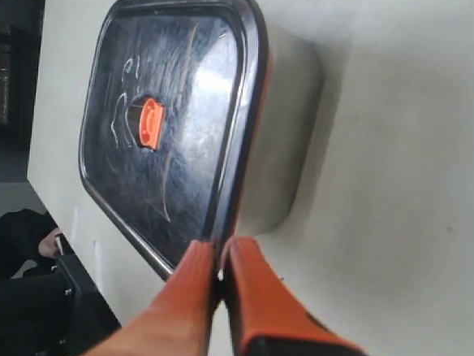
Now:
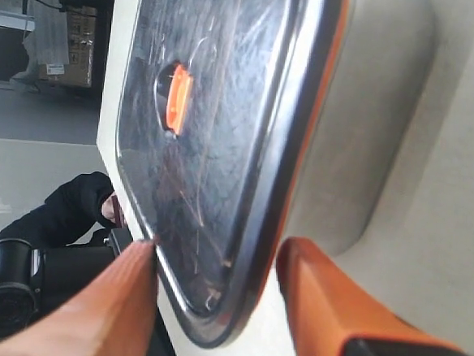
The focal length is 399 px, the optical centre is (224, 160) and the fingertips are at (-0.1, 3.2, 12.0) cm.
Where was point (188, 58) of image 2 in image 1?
[159, 93]
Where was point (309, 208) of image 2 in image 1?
[253, 193]
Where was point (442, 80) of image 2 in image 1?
[328, 104]
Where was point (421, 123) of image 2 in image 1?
[318, 133]
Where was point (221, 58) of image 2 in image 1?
[189, 94]
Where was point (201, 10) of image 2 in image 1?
[168, 61]
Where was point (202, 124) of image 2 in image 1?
[177, 138]
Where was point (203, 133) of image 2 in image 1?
[179, 144]
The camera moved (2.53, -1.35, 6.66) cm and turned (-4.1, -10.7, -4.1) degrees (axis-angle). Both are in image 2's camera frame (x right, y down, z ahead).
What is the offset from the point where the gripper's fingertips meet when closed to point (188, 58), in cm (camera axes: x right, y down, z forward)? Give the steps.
Same point in image 1: (159, 93)
Lens distortion: small
Corrected for the turn = (159, 93) rotated by (4.1, 10.7, 4.1) degrees = (240, 62)
Parallax in x = 240 - 188 = 52 px
Pixels from centre = 240 - 224 = 16 px
Depth = (focal length * move right - pixels from centre * move ahead) / parallax = (399 * 2.53 - 16 * 6.66) / 52 = (1009.47 - 106.56) / 52 = 902.91 / 52 = 17.4 cm
Right of the camera = (x - centre x) * depth / focal length = (188 - 224) * 17.4 / 399 = -1.6 cm
Down from the camera = (y - centre y) * depth / focal length = (58 - 160) * 17.4 / 399 = -4.4 cm
Offset = (right, down, depth) - fingertips = (-1.6, -4.4, 17.4) - (-0.1, 3.2, 12.0) = (-1.5, -7.6, 5.4) cm
Between the fingers? no
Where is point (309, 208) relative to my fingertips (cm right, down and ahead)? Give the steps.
Same point in image 1: (253, 193)
Lens distortion: small
Corrected for the turn = (253, 193) rotated by (4.1, 10.7, 4.1) degrees = (328, 170)
Parallax in y = 170 - 208 = -38 px
Pixels from centre = 170 - 160 = 10 px
Depth = (focal length * move down - pixels from centre * move ahead) / parallax = (399 * (-1.35) - 10 * 6.66) / (-38) = (-538.65 - 66.6) / (-38) = -605.25 / (-38) = 15.9 cm
Right of the camera = (x - centre x) * depth / focal length = (309 - 224) * 15.9 / 399 = 3.4 cm
Down from the camera = (y - centre y) * depth / focal length = (208 - 160) * 15.9 / 399 = 1.9 cm
Offset = (right, down, depth) - fingertips = (3.4, 1.9, 15.9) - (-0.1, 3.2, 12.0) = (3.5, -1.3, 3.9) cm
Between the fingers? no
